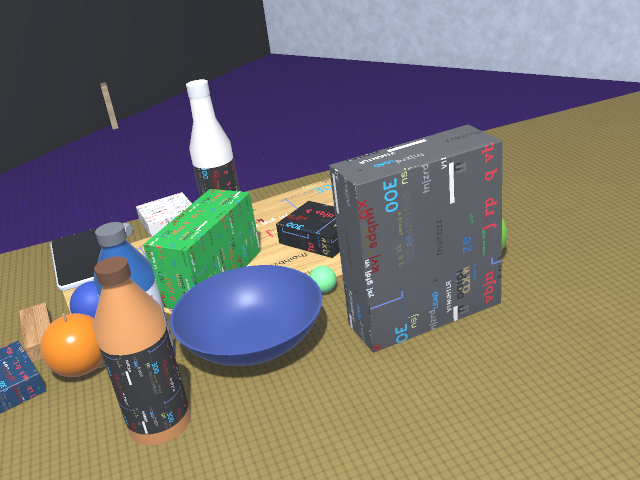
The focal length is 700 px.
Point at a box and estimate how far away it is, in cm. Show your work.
Pixel: (203, 243)
Edge pixels: (184, 211), (219, 272)
Size in the image = sqrt((219 - 184)^2 + (272 - 211)^2) = 70 px
Actual size ≈ 9.6 cm
Distance = focal length * actual size / size in the image = 700 * 9.6 / 70 = 96.0 cm
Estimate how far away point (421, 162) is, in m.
0.713
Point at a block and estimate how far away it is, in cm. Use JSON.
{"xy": [34, 328], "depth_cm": 87.4}
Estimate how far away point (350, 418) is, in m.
0.704
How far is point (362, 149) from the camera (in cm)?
331.2
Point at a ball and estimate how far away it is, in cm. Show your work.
Pixel: (324, 278)
Edge pixels: (317, 267), (332, 288)
Size in the image = sqrt((332 - 317)^2 + (288 - 267)^2) = 26 px
Actual size ≈ 3.3 cm
Distance = focal length * actual size / size in the image = 700 * 3.3 / 26 = 88.8 cm
